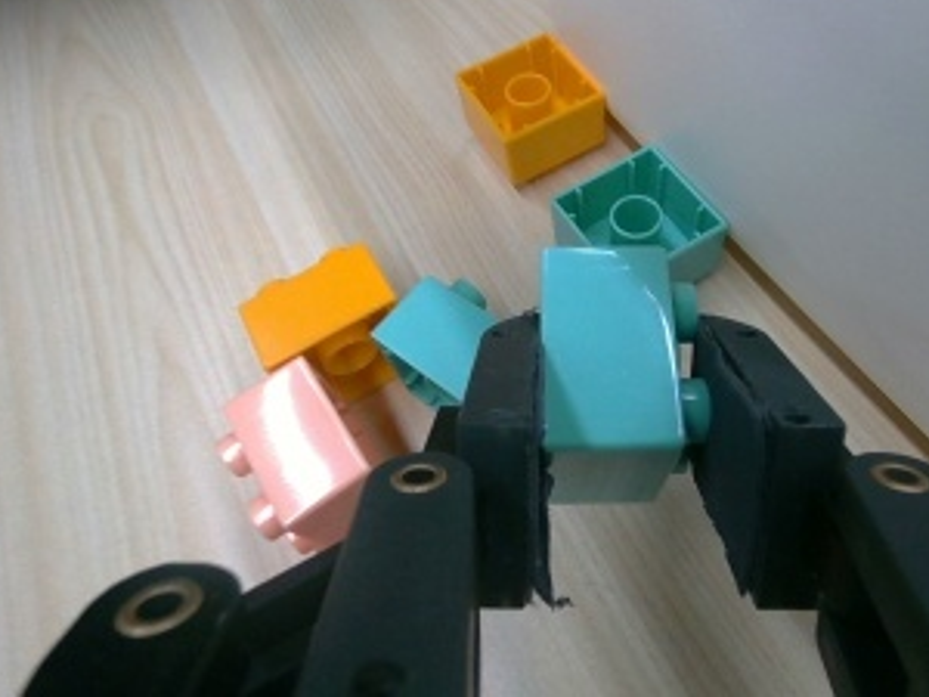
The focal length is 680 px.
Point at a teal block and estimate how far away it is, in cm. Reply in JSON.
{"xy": [636, 209], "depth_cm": 16.9}
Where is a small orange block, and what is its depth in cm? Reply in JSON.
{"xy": [531, 94], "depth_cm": 19.4}
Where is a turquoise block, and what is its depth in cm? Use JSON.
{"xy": [617, 314], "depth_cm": 10.0}
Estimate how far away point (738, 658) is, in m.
0.14
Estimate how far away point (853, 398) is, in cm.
16.1
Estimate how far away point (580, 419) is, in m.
0.09
